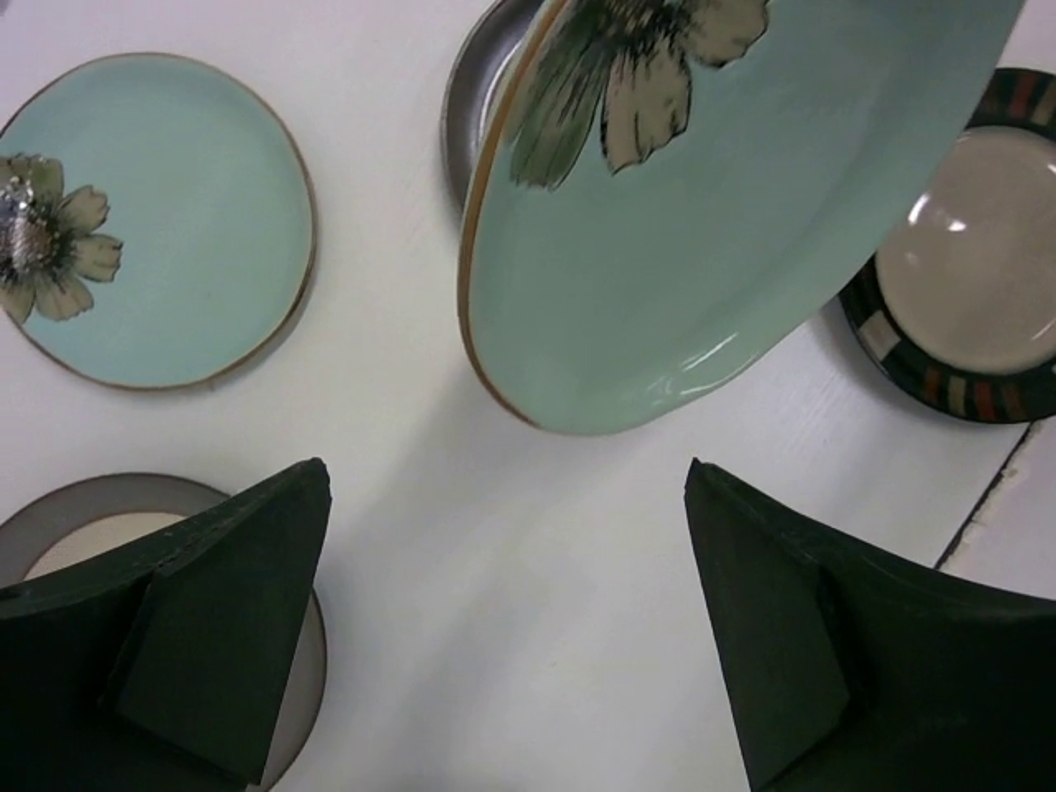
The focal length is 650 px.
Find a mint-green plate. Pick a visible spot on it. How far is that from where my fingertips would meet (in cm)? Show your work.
Where the fingertips would meet: pixel (505, 477), depth ≈ 14.9 cm
Mint-green plate: pixel (195, 165), depth ≈ 40.1 cm
Ahead = object depth − fingertip depth = 40.1 − 14.9 = 25.2 cm
Right of the fingertips ≈ -20.5 cm
Down from the fingertips ≈ -16.3 cm
Distance = √(ahead² + right² + down²) = √(25.2² + (-20.5)² + (-16.3)²) = 36.3 cm
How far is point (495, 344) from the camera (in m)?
0.177
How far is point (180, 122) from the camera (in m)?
0.400
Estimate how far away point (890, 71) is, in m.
0.202
